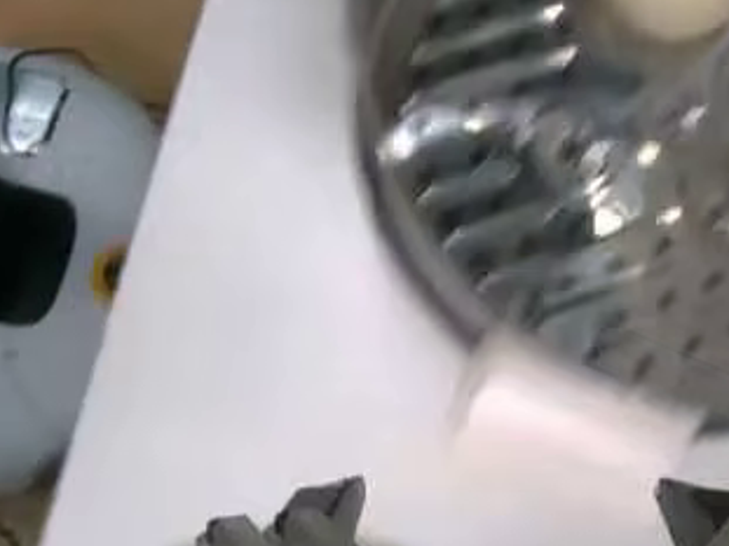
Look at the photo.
Question: Depth-wise, which is further back, the spot at pixel <319, 137> or the spot at pixel <416, 167>? Format: JSON
Answer: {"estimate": "spot at pixel <319, 137>"}

Question: does the spot at pixel <219, 226> sit further than 0.9 m away from the lens
Format: JSON
Answer: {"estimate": false}

Question: How far off is the spot at pixel <99, 319> from whoever took this picture? (Unit: m) No need to be exact. Format: JSON
Answer: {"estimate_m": 1.02}

Question: Which is more close to camera, the spot at pixel <12, 29> or the spot at pixel <498, 244>? Format: JSON
Answer: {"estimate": "spot at pixel <498, 244>"}

Question: Camera-to-spot at pixel <638, 15> range? (Unit: m) No need to be exact. Format: JSON
Answer: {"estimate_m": 0.35}

Question: What's the 3D distance the spot at pixel <219, 226> to the spot at pixel <99, 319>? (Unit: m) No need to be exact. Format: JSON
Answer: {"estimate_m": 0.57}

